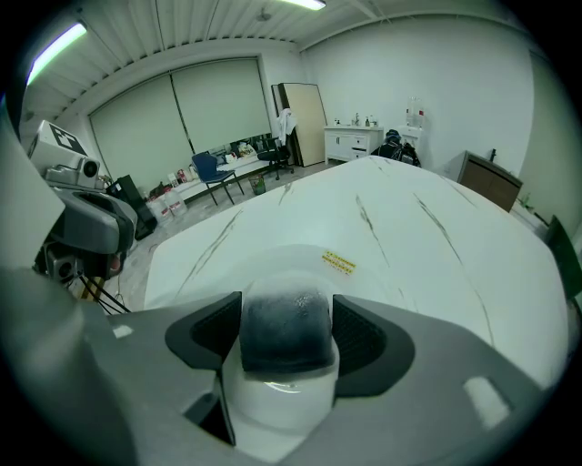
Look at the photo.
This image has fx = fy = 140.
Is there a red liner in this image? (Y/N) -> N
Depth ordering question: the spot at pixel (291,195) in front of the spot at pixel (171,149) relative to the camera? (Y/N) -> Y
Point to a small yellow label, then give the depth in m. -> (337,262), 0.14 m
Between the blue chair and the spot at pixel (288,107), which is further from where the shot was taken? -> the spot at pixel (288,107)
